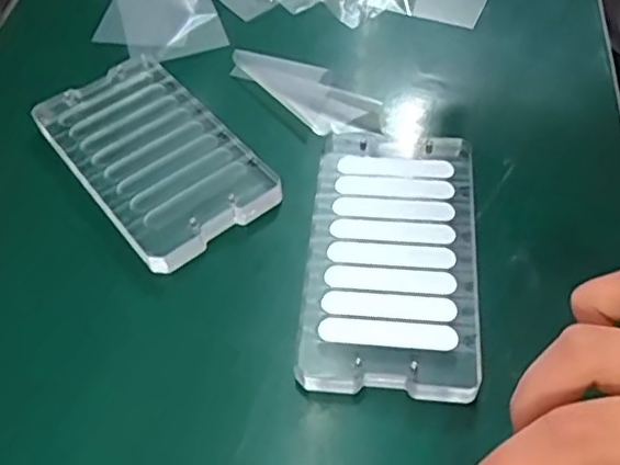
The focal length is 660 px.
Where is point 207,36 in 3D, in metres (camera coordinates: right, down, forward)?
(-0.058, -0.112, 0.377)

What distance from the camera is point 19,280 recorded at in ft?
0.957

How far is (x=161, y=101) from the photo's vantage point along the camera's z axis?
1.092 ft

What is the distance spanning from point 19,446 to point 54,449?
0.045ft

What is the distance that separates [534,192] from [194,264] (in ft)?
0.518

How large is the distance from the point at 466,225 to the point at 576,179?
2.66 inches

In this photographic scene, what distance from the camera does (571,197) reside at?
30.1 cm

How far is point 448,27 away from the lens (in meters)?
0.371

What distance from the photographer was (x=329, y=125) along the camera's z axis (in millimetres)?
328

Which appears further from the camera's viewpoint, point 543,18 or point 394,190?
point 543,18

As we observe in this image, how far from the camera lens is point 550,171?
31.1 cm

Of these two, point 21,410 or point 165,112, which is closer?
point 21,410

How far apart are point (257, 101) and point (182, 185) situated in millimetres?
71

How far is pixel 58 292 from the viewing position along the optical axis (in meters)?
0.288

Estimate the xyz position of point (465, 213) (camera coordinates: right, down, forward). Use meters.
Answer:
(0.066, -0.008, 0.281)

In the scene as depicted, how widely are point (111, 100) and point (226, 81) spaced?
61 mm

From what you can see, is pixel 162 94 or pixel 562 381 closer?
pixel 562 381

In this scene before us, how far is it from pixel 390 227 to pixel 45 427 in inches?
6.25

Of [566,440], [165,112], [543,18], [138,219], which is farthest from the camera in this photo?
[543,18]

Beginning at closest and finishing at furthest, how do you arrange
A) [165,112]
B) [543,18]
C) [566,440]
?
[566,440] → [165,112] → [543,18]

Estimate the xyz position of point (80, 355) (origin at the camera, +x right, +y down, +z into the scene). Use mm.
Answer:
(-95, 51, 273)

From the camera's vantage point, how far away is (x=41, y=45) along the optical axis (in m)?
0.380

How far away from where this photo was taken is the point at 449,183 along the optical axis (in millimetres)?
291
